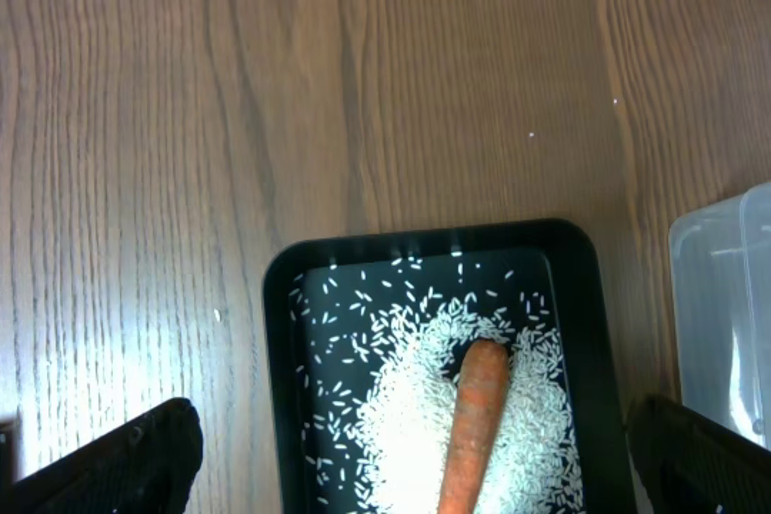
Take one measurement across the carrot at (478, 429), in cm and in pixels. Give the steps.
Real size ≈ 2.6 cm
Edge pixels: (452, 425), (496, 432)
Size in the image = √((496 - 452)² + (432 - 425)²) = 45 px
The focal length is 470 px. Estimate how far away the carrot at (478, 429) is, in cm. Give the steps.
Distance = focal length · real size / size in the image = 470 · 2.6 / 45 = 27.2 cm
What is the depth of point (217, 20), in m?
0.290
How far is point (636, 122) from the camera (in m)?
0.335
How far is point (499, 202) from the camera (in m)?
0.307
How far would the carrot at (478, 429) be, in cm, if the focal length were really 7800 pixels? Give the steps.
Distance = focal length · real size / size in the image = 7800 · 2.6 / 45 = 450.7 cm
